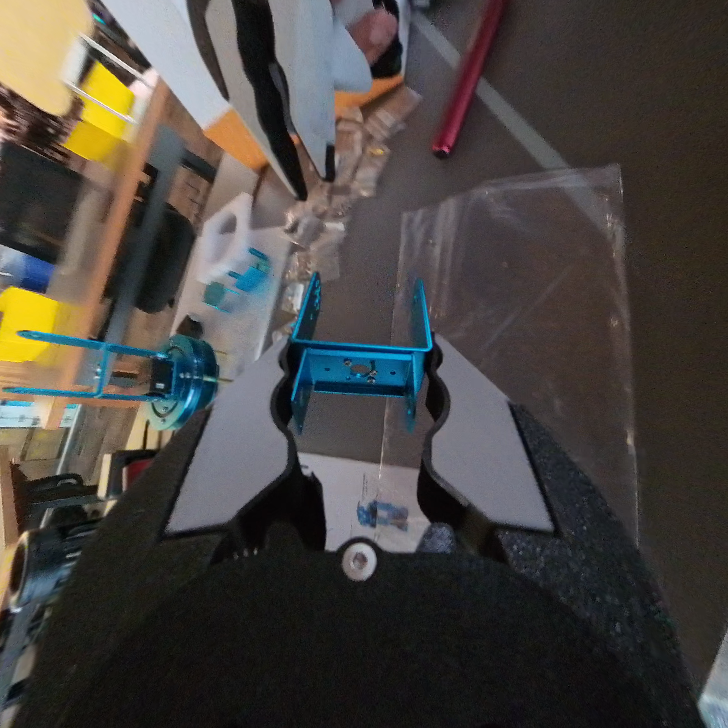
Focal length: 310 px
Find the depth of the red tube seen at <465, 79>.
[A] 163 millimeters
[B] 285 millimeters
B
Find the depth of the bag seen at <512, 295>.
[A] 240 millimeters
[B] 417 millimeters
A
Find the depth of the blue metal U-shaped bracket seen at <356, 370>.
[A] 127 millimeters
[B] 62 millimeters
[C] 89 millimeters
A
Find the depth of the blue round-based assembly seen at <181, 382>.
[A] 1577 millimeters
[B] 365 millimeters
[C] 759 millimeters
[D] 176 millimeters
B
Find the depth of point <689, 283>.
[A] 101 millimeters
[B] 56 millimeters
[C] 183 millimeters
C
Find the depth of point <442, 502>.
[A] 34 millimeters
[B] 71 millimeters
B
